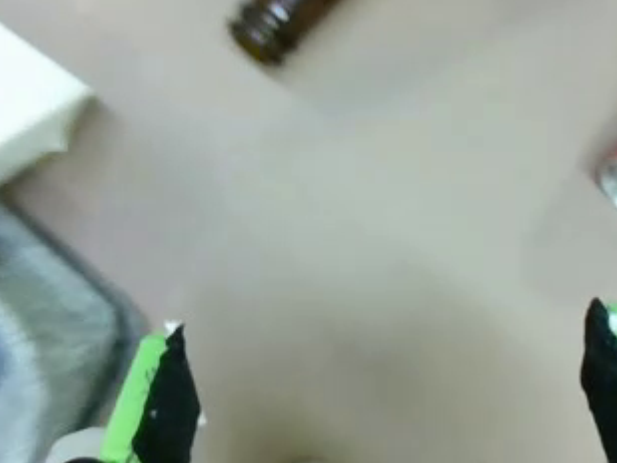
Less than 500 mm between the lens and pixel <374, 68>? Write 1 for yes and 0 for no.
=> 1
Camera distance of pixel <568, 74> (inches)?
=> 11.2
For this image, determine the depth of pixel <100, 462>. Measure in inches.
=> 4.1
